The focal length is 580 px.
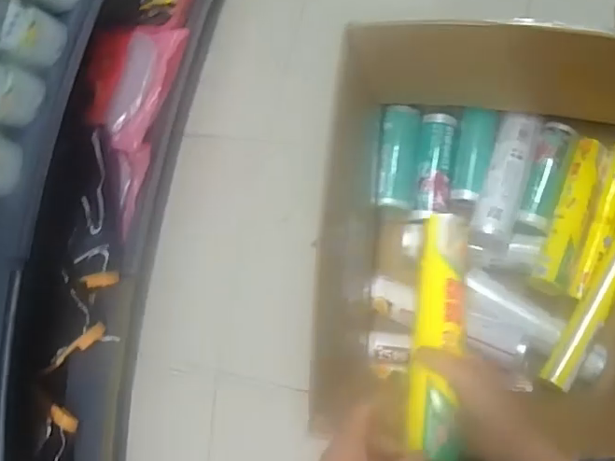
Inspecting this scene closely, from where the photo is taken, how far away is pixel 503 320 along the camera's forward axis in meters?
0.742

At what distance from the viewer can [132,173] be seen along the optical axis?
1.376 m

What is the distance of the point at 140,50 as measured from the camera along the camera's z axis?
1351mm

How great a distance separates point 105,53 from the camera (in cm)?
134.7

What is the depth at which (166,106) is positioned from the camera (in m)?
1.401

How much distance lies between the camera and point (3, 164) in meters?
1.022

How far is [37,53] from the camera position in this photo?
39.80 inches

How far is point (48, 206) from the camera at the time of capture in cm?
117.8
